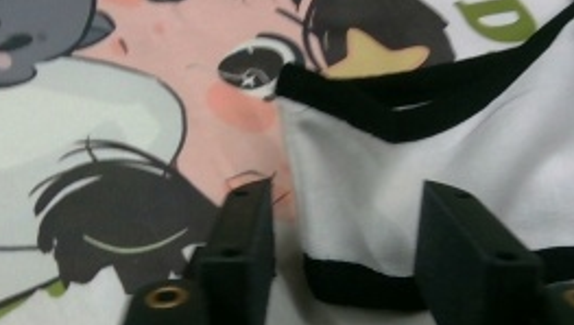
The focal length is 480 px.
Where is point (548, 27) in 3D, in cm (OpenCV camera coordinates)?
(8.5, -4.4, 15.3)

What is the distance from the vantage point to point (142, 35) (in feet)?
0.482

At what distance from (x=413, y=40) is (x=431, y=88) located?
0.072 feet

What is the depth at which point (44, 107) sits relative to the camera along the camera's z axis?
5.16 inches

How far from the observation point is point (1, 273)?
0.106m

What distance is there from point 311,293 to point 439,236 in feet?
0.119

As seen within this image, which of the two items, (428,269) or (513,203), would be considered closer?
(428,269)

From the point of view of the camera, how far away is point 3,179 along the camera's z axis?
0.119m

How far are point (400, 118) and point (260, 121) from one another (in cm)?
3.8

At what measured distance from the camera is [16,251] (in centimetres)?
10.9

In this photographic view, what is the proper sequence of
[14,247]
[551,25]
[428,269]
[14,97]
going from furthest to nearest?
1. [551,25]
2. [14,97]
3. [14,247]
4. [428,269]

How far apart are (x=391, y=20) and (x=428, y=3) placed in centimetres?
1.6

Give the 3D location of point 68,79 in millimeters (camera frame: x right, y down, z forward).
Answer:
(-62, -23, 137)

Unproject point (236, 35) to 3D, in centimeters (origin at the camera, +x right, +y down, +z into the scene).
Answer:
(-1.5, -3.9, 14.8)

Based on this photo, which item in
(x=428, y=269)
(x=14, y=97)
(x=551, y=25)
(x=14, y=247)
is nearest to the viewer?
(x=428, y=269)

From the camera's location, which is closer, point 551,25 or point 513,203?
point 513,203

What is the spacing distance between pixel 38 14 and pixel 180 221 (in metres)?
0.087

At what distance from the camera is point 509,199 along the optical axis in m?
0.117

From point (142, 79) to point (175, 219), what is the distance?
0.151 feet

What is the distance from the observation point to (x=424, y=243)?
8.8 centimetres

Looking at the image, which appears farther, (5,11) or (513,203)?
(5,11)

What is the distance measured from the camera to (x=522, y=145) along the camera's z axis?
0.128 meters

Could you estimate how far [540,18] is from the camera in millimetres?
159
